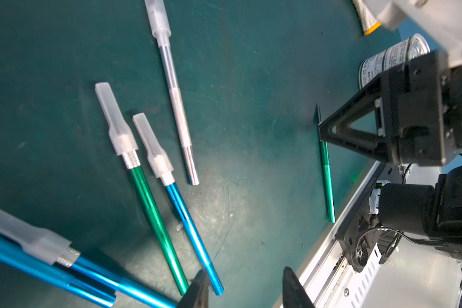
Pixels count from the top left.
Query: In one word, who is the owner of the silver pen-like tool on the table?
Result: Unknown
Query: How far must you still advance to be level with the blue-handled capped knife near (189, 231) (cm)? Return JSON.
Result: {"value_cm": 4}
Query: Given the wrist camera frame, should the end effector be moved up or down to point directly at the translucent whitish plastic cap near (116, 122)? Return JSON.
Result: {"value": "up"}
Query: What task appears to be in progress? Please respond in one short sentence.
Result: Robotic grippers appear to be handling or sorting slender pen-like tools on a table.
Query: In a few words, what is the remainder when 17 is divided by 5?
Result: The remainder is two
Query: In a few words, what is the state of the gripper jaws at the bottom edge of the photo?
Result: Open and empty
